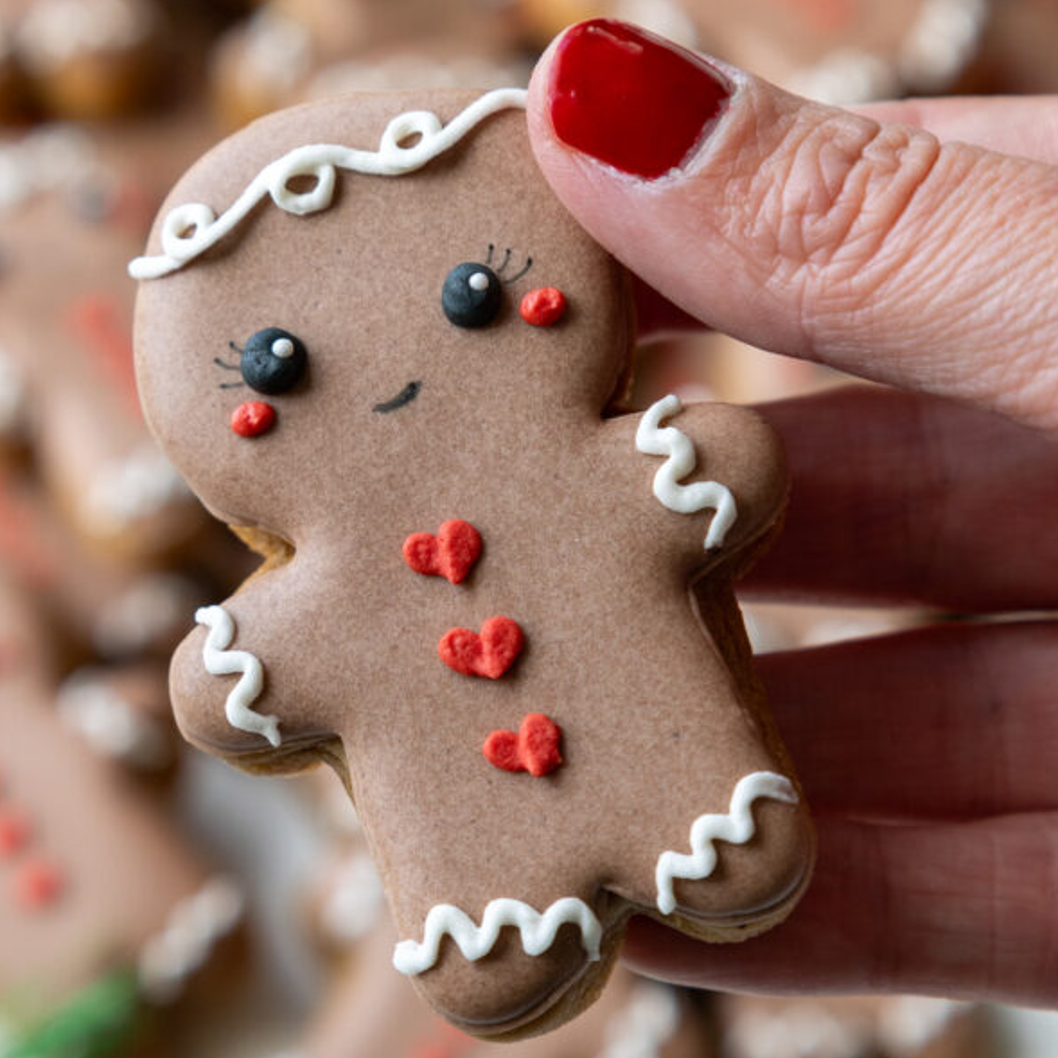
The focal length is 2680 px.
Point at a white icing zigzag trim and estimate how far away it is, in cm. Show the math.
Pixel: (322, 171)
Endpoints: (132, 264), (525, 90)
Apparent size = sqrt((525 - 132)**2 + (264 - 90)**2) = 430 px
Actual size ~ 3.7 cm
Depth = focal length * actual size / apparent size = 2680 * 3.7 / 430 = 23.1 cm
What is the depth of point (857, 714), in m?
0.27
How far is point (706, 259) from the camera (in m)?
0.23
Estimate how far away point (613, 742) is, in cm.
22.1
